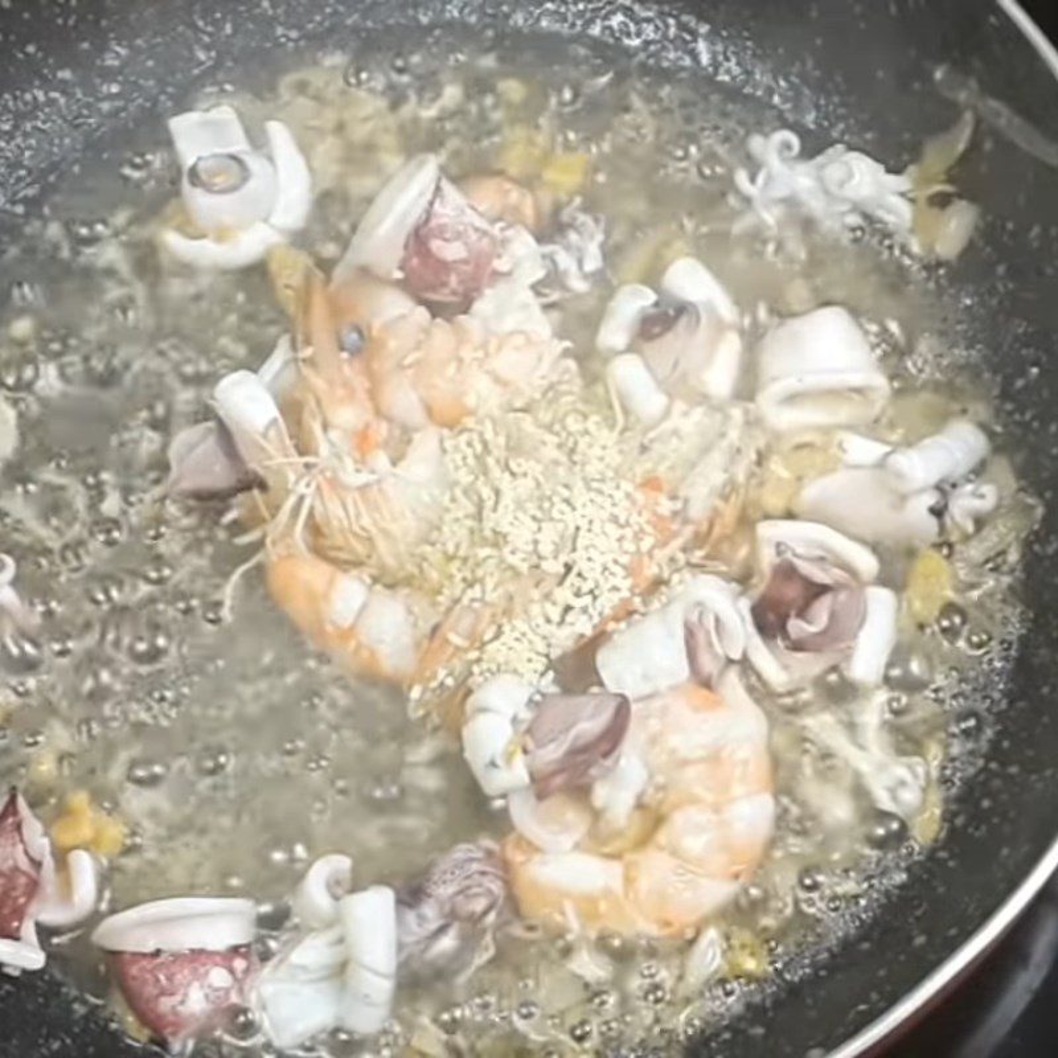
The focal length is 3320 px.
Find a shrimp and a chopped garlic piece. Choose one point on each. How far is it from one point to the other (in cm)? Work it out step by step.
Shrimp: pixel (663, 821), depth: about 63.5 cm
Chopped garlic piece: pixel (929, 586), depth: about 66.8 cm
Difference across the image: about 7.1 cm
Depth difference = 66.8 - 63.5 = 3.3 cm
Total distance = sqrt(difference across the image^2 + depth difference^2) = sqrt(7.1^2 + 3.3^2) = 7.8 cm
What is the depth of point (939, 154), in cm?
71.4
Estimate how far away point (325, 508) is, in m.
0.676
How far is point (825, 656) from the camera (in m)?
0.659
